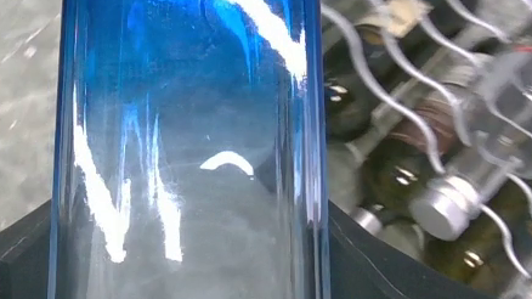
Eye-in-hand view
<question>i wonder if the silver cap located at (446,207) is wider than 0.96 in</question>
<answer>Yes</answer>
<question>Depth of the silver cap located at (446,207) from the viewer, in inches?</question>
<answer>About 13.1 in</answer>
